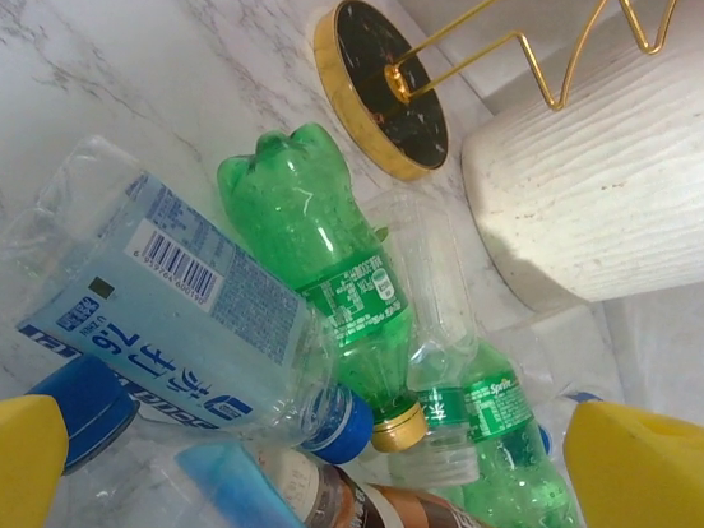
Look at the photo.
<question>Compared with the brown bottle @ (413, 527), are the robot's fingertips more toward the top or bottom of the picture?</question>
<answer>top</answer>
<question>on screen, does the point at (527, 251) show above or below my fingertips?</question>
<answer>above</answer>
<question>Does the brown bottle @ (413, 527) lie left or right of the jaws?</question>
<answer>right</answer>
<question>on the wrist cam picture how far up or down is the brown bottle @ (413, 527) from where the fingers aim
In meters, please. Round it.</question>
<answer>0.13 meters down</answer>
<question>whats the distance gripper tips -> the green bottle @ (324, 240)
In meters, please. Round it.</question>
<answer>0.13 meters</answer>
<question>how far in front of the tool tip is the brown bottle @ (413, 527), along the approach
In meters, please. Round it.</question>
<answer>0.06 meters</answer>
